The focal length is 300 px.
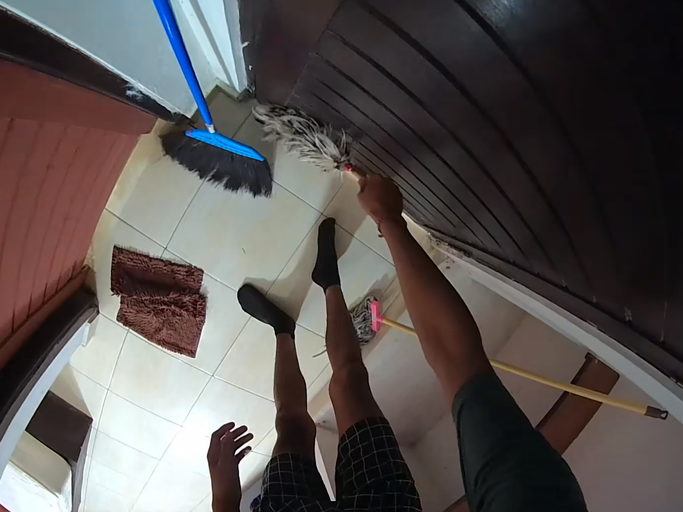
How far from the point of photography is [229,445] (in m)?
0.42

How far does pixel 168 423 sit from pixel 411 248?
1473 millimetres

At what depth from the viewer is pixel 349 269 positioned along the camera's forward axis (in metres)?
1.54

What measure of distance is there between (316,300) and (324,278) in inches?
5.09

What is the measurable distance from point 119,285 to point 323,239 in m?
0.76

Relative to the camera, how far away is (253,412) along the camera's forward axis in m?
1.24

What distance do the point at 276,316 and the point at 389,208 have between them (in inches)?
27.83

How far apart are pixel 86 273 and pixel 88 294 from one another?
8.4 cm

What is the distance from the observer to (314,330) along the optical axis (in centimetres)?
118.5

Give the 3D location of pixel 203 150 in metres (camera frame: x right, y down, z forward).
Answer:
(-0.431, -0.335, 0.842)

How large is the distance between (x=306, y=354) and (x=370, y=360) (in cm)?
26.8

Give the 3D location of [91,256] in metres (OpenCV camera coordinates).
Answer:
(-0.922, -0.002, 0.838)

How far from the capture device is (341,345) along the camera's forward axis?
2.618 ft

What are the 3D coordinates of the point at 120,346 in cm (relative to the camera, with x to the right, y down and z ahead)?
(-90.1, 37.3, 96.2)

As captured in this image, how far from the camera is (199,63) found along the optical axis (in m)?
0.58

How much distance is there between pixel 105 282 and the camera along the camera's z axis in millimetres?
870

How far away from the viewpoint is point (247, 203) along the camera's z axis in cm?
96.3

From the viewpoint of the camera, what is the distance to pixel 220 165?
0.88 m

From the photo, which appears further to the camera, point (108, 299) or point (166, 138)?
point (108, 299)
